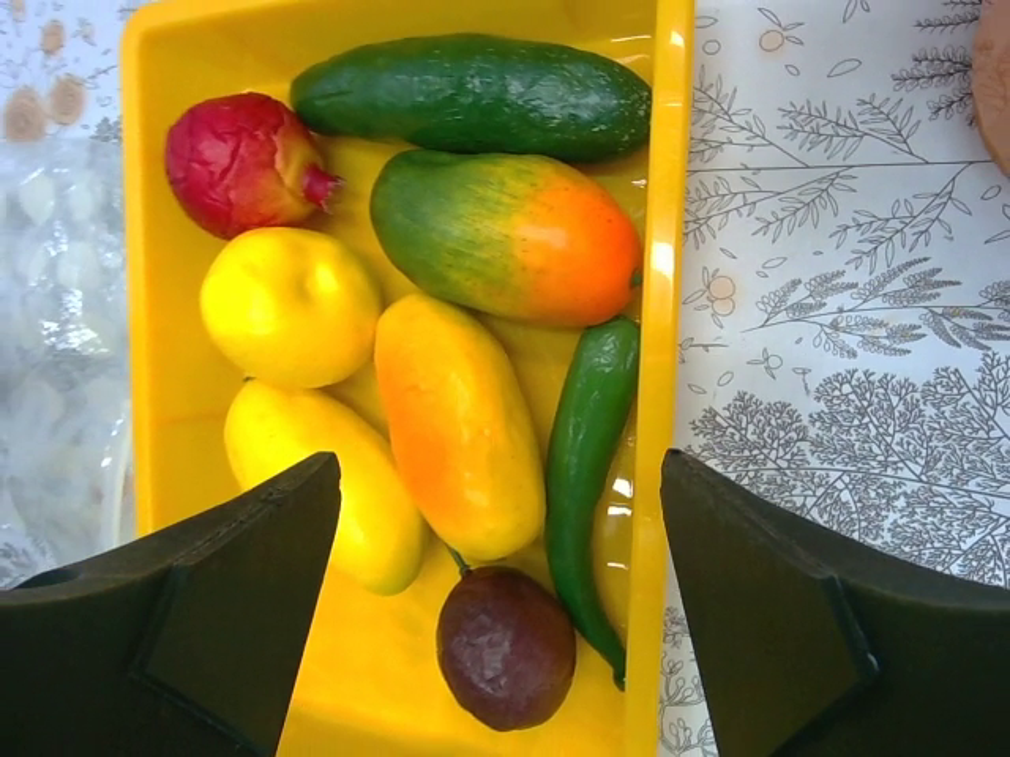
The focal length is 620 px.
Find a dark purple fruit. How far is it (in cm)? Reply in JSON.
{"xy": [505, 647], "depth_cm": 24.3}
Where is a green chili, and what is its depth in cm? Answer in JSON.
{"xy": [584, 443], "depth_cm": 24.6}
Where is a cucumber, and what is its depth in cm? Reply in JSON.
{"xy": [475, 95], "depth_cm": 23.7}
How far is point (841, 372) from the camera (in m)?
0.242
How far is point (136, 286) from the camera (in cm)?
28.1
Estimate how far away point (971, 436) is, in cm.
22.8
